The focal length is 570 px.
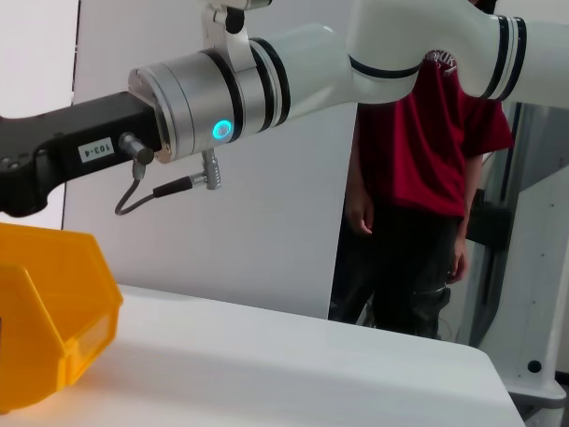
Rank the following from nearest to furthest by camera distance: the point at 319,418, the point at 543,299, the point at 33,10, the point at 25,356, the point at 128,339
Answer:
the point at 25,356, the point at 319,418, the point at 128,339, the point at 33,10, the point at 543,299

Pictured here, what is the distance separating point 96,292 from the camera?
1.747 feet

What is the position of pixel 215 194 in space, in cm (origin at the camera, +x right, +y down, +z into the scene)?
(-9.9, -2.7, 81.0)

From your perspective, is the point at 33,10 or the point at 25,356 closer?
the point at 25,356

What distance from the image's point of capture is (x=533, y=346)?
1.912 metres

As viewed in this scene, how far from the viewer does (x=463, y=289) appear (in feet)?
7.335

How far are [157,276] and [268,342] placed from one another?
248mm

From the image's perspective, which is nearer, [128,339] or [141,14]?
[128,339]

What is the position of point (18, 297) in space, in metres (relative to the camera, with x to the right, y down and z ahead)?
(-0.187, 0.059, 0.403)

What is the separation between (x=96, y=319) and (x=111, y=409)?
75 millimetres

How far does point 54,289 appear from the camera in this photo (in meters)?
0.530

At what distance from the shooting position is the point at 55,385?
41.4cm

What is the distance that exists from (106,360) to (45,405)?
103 mm

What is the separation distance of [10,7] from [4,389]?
17.37 inches

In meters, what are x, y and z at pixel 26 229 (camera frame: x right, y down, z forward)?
(-0.236, 0.015, 0.524)

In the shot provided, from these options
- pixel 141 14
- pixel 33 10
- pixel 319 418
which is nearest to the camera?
pixel 319 418

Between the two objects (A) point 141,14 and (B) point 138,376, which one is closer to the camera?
(B) point 138,376

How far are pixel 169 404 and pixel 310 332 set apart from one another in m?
0.264

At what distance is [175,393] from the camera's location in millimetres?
499

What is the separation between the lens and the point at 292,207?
2.638 feet

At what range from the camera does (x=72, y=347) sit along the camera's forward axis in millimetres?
426

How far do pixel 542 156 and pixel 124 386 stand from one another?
5.565 ft

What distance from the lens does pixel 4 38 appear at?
0.644 meters
